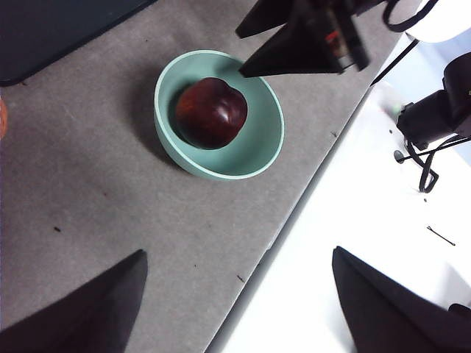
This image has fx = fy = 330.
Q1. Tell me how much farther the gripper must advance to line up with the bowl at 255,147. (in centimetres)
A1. 20.6

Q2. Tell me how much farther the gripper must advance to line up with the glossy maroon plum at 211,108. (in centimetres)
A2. 17.5

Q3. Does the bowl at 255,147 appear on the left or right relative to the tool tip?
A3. right

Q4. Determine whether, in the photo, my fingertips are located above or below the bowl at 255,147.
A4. below

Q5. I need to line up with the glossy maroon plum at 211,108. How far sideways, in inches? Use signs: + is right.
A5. -1.0

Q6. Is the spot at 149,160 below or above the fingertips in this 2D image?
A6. above

